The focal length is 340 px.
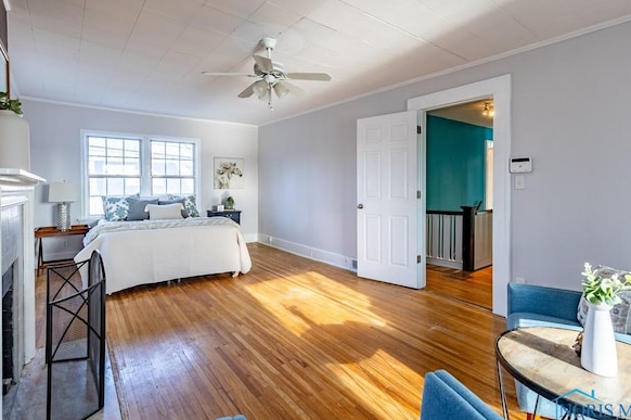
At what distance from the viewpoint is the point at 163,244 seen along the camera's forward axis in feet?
13.7

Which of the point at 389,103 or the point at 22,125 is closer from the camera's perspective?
the point at 22,125

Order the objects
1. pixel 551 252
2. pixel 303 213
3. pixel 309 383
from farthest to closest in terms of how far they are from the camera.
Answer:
pixel 303 213, pixel 551 252, pixel 309 383

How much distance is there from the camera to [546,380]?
3.79 feet

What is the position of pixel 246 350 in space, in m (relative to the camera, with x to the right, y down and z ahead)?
(-0.52, 1.06, 2.59)

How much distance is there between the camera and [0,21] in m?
2.20

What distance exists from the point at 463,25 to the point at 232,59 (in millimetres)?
2103

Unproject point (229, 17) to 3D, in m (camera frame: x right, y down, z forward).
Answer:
(-0.65, -1.44, 2.57)

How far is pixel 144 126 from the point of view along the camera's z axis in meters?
6.09

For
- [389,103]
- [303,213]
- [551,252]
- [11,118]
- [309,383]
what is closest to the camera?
[11,118]

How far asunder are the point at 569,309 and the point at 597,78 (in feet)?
6.09

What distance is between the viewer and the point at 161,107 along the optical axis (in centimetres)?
565

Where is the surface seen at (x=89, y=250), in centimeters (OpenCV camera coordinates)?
(-251, 45, 385)

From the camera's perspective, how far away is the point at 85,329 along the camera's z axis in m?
2.93

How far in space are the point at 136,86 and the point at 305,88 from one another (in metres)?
2.17

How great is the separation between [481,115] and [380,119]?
8.73ft

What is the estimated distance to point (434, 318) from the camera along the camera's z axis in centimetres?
316

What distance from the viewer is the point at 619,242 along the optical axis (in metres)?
2.55

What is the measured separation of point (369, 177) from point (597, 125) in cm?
239

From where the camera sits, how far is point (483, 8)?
238 centimetres

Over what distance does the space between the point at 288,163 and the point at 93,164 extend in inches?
128

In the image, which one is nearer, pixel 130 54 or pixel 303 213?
pixel 130 54

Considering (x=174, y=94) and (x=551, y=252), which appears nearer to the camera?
(x=551, y=252)
